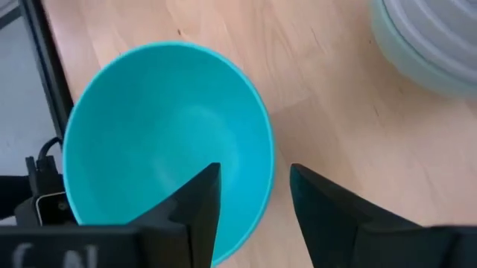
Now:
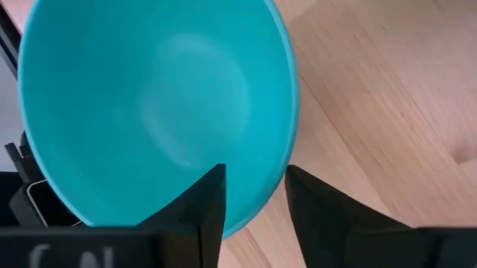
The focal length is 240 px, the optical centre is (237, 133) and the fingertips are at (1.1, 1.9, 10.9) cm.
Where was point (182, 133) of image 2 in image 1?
[183, 177]
